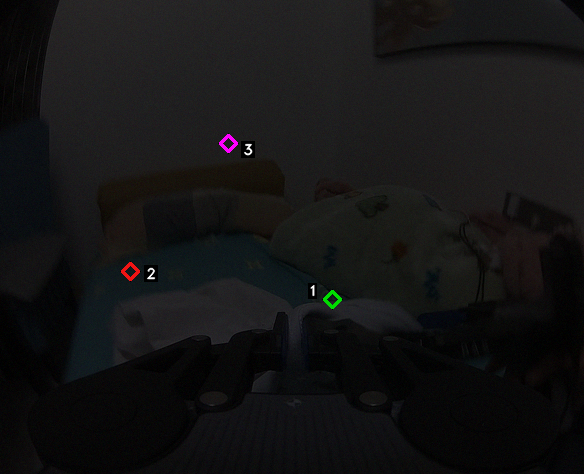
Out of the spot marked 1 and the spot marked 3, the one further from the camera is the spot marked 3.
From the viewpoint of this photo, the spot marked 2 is 23.3 inches away.
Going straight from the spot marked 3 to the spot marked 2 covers 30.5 inches.
